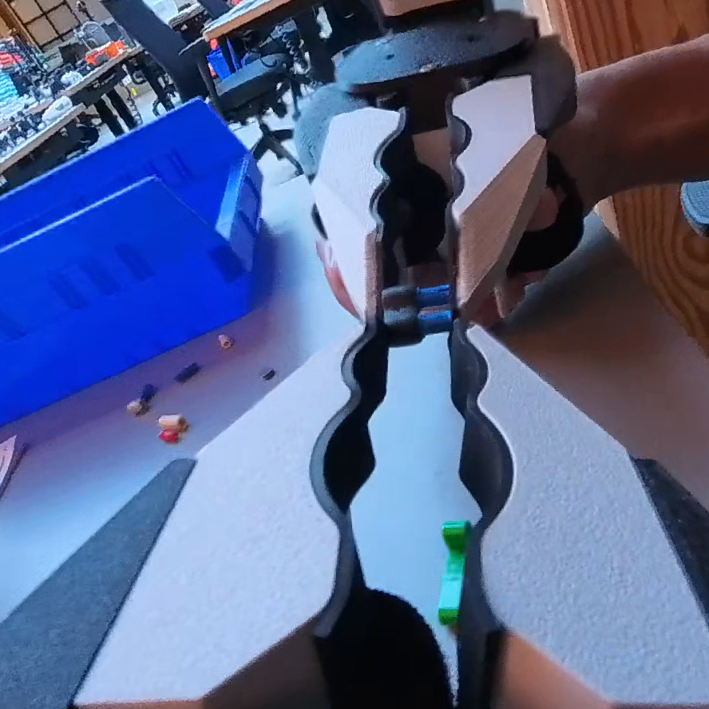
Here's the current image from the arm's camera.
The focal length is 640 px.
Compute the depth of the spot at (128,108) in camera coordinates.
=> In camera coordinates, the spot at (128,108) has a depth of 197.6 inches.
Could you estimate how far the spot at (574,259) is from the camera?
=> The spot at (574,259) lies at roughly 12.5 inches from the camera.
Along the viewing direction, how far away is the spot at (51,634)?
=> Seen from the camera, the spot at (51,634) lies at a depth of 2.8 inches.
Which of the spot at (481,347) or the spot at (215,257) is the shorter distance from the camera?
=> Comparing the spot at (481,347) with the spot at (215,257), the nearer to the camera is the spot at (481,347).
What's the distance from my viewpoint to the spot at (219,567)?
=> From where the picture was taken, the spot at (219,567) is about 3.1 inches away.
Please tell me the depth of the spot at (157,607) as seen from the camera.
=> As far as I can tell, the spot at (157,607) is 2.9 inches from the camera.
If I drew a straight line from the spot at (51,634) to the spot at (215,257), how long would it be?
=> The estimated distance from the spot at (215,257) to the spot at (51,634) is 13.8 inches.
